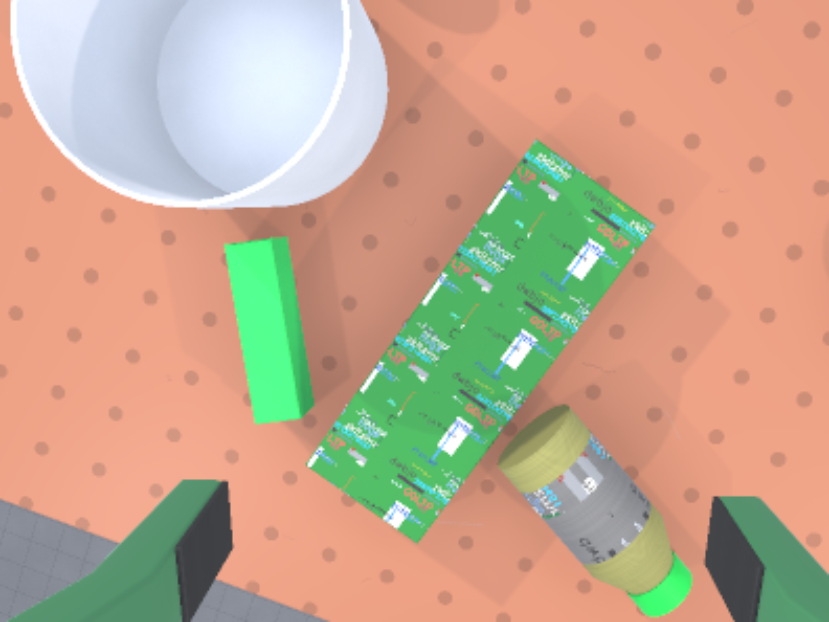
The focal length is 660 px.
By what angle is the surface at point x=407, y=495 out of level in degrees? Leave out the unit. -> 0
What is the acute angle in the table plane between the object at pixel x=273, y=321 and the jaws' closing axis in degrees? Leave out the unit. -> 81
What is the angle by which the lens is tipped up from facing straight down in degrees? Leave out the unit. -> 10
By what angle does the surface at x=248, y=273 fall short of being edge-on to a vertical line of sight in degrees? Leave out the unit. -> 90
